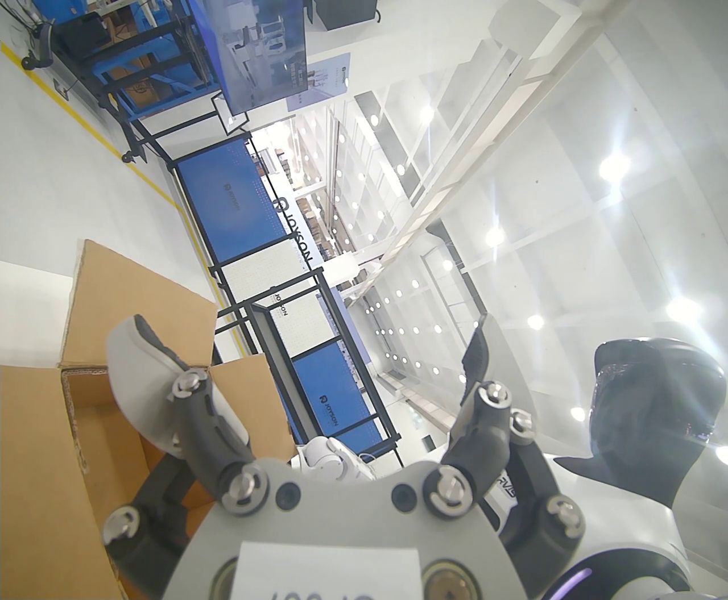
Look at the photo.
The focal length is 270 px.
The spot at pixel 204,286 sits 2.87 metres from the camera.
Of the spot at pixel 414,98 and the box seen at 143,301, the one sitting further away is the spot at pixel 414,98.
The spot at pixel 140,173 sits 2.39 metres from the camera.
